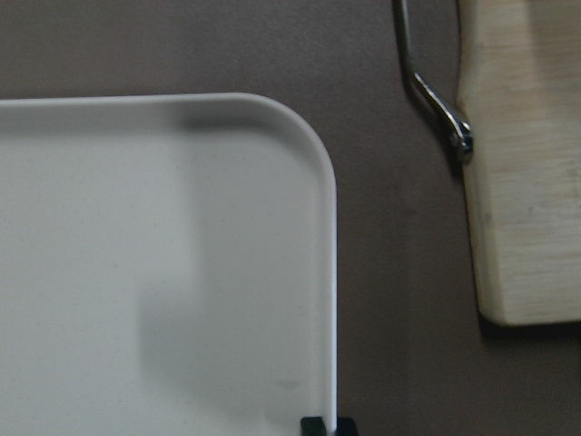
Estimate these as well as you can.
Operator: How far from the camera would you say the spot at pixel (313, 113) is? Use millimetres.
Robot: approximately 160mm
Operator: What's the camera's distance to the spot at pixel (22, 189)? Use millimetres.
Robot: approximately 162mm
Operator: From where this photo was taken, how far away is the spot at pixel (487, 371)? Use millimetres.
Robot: approximately 154mm
